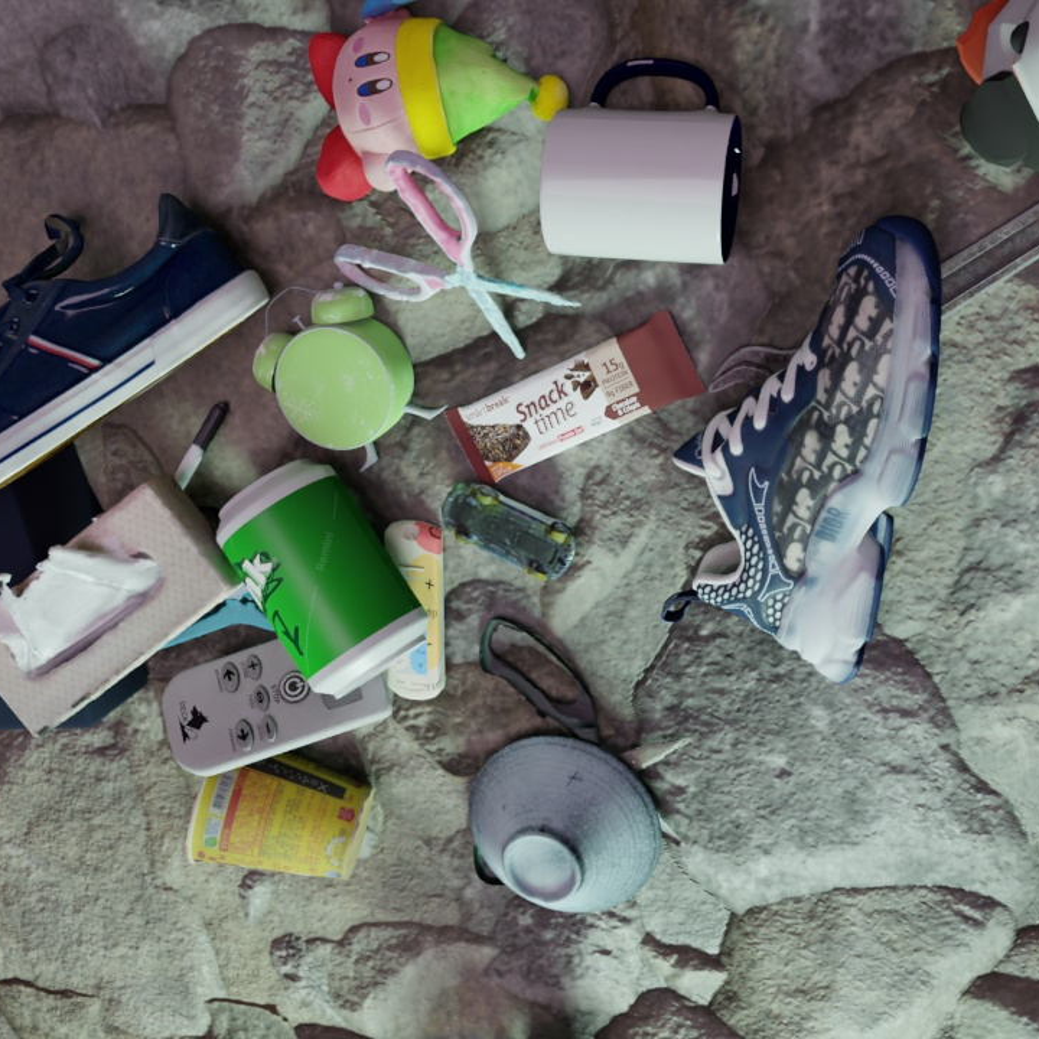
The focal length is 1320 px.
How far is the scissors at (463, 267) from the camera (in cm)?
76.5
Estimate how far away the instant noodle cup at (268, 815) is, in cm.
94.0
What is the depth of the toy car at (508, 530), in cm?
84.5
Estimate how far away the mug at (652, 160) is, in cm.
72.5
